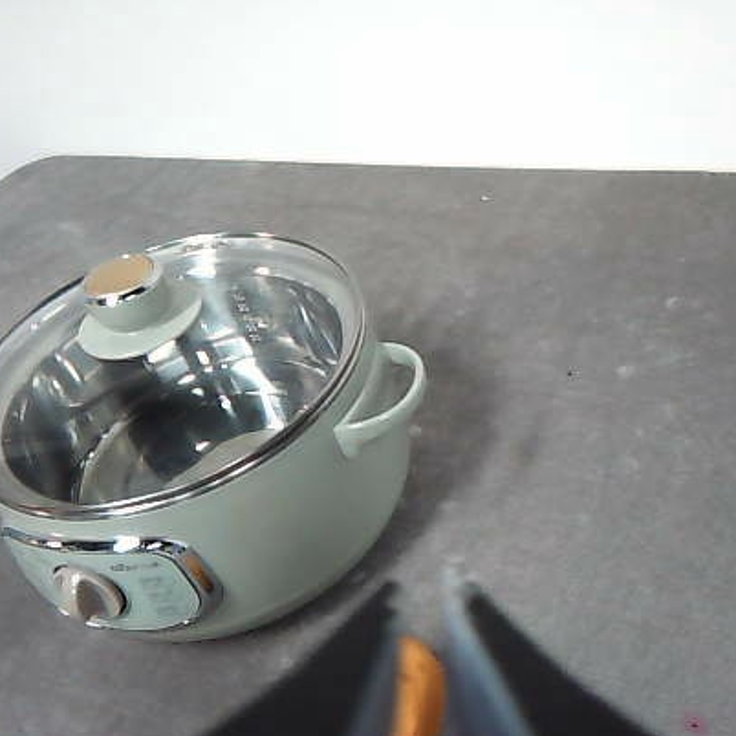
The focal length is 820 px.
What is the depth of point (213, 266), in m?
0.53
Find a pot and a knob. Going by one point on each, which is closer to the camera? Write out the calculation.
Pot: pixel (184, 438), depth ≈ 57.2 cm
Knob: pixel (88, 595), depth ≈ 43.0 cm
Compare the depths: 43.0 < 57.2
Closer: knob
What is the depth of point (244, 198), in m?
0.88
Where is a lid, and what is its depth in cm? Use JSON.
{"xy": [77, 420], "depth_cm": 52.7}
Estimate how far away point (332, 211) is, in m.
0.83
